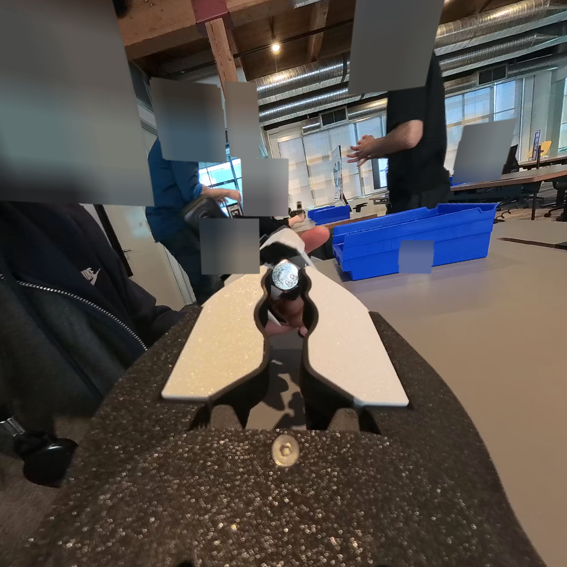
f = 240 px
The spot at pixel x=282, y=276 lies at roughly 0.13 m from the camera.
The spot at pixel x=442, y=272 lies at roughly 0.45 m from the camera.
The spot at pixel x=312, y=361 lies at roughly 0.07 m from the camera.
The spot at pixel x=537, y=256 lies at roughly 0.43 m from the camera.
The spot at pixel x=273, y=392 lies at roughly 0.25 m from the camera.
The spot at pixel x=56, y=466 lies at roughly 0.18 m from the camera.
